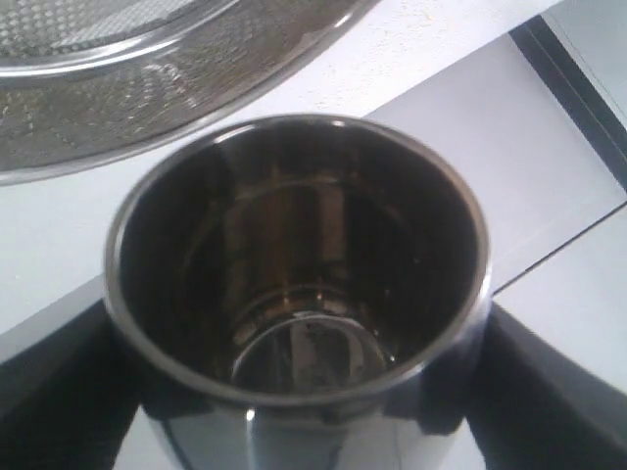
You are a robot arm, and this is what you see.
| the point at [539, 431] depth estimate (meters) | 0.095 |
| the point at [506, 254] z distance from camera (meters) | 1.098 |
| range to the point at [210, 114] (meters) | 0.203 |
